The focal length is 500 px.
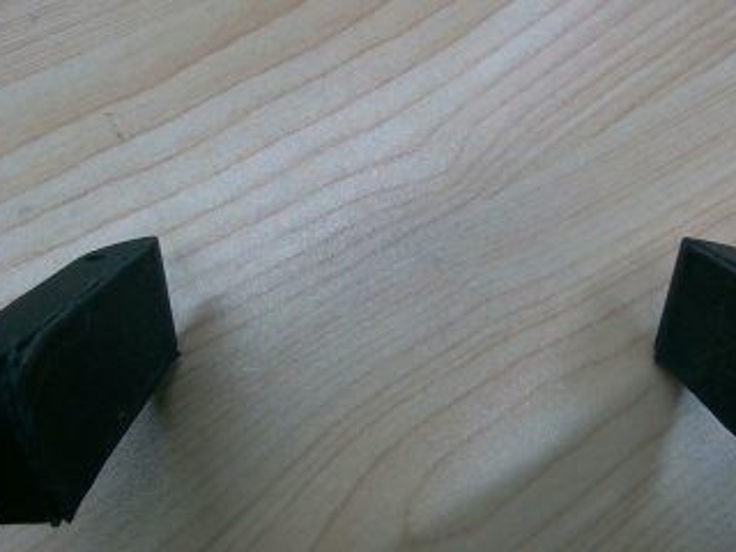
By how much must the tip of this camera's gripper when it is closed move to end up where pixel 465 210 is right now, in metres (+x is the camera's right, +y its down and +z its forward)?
(0.013, -0.010, 0.001)

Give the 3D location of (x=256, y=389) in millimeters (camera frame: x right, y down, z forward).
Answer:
(-21, 22, 96)

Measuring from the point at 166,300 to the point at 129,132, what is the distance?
0.054 metres

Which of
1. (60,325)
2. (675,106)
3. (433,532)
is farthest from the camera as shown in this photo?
(675,106)

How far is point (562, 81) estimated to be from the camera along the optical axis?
4.76 inches

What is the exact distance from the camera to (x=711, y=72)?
121 millimetres

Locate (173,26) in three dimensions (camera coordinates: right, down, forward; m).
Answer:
(-0.050, -0.064, 0.129)

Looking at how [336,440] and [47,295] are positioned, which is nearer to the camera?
[47,295]

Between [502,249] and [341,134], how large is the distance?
4.6cm

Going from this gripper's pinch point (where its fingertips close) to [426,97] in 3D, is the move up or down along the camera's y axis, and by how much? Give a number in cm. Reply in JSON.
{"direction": "up", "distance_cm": 3.8}

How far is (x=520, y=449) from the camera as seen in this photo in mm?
90

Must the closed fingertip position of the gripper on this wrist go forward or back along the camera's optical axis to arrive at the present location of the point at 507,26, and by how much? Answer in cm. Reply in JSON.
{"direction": "forward", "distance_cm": 2.0}

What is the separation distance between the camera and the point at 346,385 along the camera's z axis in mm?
95

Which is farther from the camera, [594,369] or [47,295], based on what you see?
[594,369]

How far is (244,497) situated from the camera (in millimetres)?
89

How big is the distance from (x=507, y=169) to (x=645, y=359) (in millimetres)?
49

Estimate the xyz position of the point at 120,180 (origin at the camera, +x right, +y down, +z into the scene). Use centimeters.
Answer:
(-5.5, -2.1, 11.3)

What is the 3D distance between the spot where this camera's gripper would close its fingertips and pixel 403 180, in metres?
0.017

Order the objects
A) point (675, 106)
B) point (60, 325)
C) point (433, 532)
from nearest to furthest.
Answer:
1. point (60, 325)
2. point (433, 532)
3. point (675, 106)

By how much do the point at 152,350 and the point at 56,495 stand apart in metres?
0.026

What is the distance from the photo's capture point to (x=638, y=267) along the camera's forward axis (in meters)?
0.102

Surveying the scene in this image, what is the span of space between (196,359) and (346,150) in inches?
2.19

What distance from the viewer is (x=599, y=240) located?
0.105 m

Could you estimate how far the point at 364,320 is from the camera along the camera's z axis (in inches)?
3.94

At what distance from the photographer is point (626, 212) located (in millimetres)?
107

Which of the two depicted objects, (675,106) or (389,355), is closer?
(389,355)

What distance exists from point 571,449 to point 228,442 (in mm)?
63
